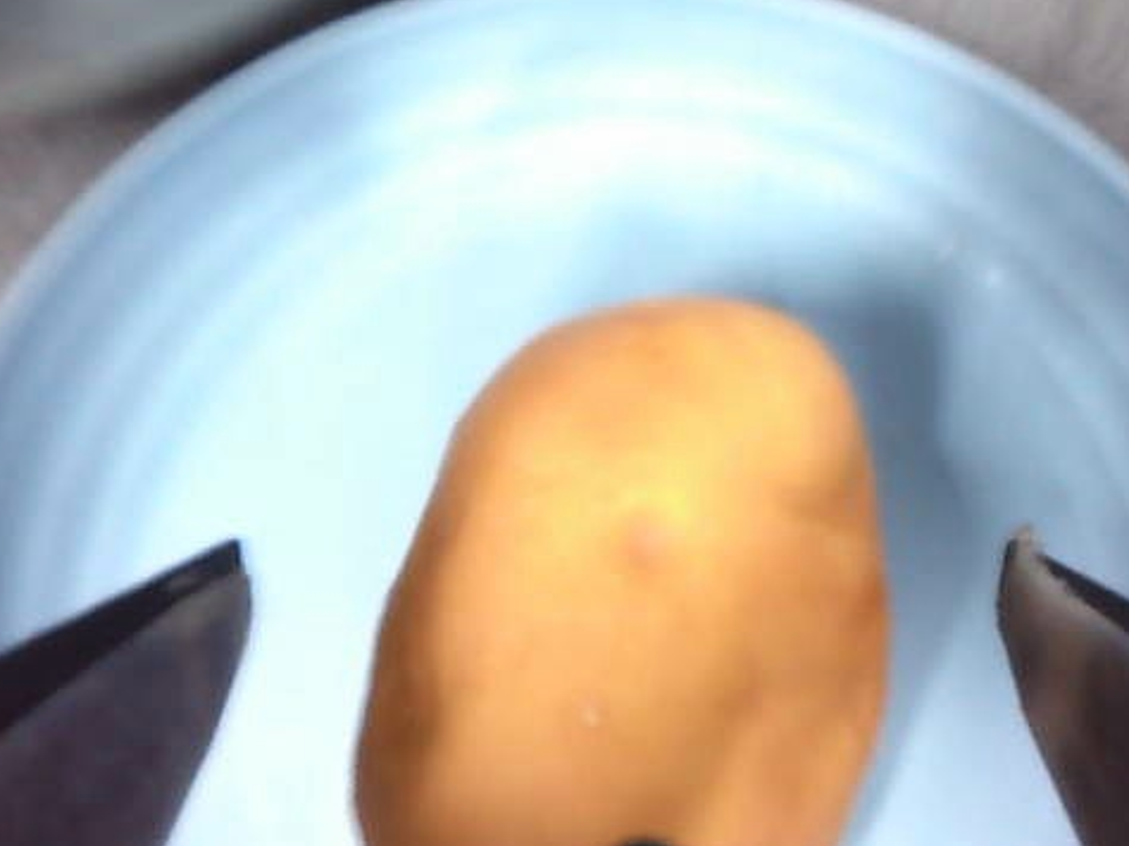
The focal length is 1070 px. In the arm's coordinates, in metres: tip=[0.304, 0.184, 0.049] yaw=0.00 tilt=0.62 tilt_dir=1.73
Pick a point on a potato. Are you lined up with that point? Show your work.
Potato: pixel (646, 582)
Where the gripper would land if lowered vertically: (628, 569)
Gap right in the picture ≈ 0.005 m
Gap up in the picture ≈ -0.003 m
Picture right, in the arm's axes = (cos(yaw), sin(yaw)) = (cos(0.00), sin(0.00)) = (1.000, 0.000)
Picture up, in the arm's axes = (-sin(yaw), cos(yaw)) = (0.000, 1.000)
Move = gap right * picture right + gap up * picture up = 0.005 * (1.000, 0.000) + (-0.003) * (0.000, 1.000) = (0.005, -0.003) m
Target = tip + move = (0.304, 0.184) + (0.005, -0.003) = (0.309, 0.181) m
Length of the move = sqrt(0.005^2 + (-0.003)^2) = 0.006 m
Lined up (within 0.02 m)? 0.006 < 0.02, so yes
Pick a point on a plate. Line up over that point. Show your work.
Plate: pixel (565, 151)
Where the gripper would land if lowered vertically: (628, 569)
Gap right in the picture ≈ -0.012 m
Gap up in the picture ≈ 0.066 m
Picture right, in the arm's axes = (cos(yaw), sin(yaw)) = (cos(0.00), sin(0.00)) = (1.000, 0.000)
Picture up, in the arm's axes = (-sin(yaw), cos(yaw)) = (0.000, 1.000)
Move = gap right * picture right + gap up * picture up = -0.012 * (1.000, 0.000) + 0.066 * (0.000, 1.000) = (-0.012, 0.066) m
Target = tip + move = (0.304, 0.184) + (-0.012, 0.066) = (0.292, 0.250) m
Length of the move = sqrt((-0.012)^2 + 0.066^2) = 0.067 m
Lined up already (within 0.02 m)? 0.067 >= 0.02, so no
